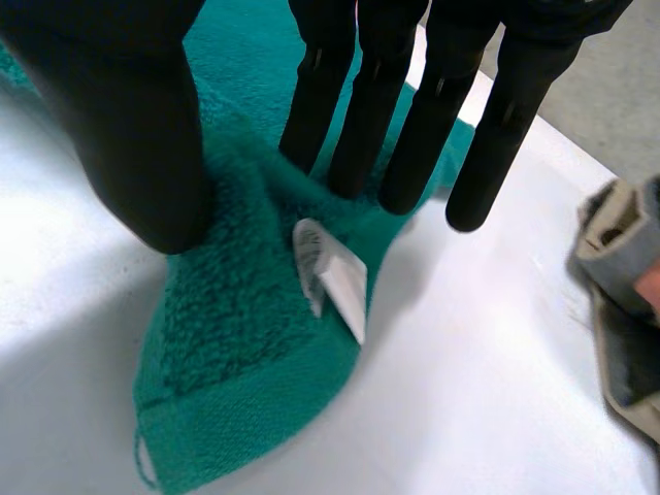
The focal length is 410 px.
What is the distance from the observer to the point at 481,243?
0.762 ft

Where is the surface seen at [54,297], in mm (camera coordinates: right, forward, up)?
(-76, 112, -15)

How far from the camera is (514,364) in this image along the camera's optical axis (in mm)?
176

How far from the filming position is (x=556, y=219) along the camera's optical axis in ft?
0.980

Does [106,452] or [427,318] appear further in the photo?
[427,318]

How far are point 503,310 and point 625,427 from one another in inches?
2.72

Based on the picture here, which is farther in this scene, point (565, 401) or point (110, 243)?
point (565, 401)

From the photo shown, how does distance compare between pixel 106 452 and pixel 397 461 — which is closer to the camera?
pixel 106 452

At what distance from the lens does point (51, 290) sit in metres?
0.113

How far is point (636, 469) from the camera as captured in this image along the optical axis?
0.541ft

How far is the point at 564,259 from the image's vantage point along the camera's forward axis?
0.262m

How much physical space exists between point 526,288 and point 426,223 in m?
0.065

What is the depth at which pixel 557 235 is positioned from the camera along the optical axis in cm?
28.2

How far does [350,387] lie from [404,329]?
3.9 cm

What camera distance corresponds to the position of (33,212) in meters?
0.127

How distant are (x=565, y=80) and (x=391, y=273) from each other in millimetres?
472

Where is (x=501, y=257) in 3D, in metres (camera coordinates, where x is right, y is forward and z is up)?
(0.100, 0.231, -0.008)

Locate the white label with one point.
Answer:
(335, 272)
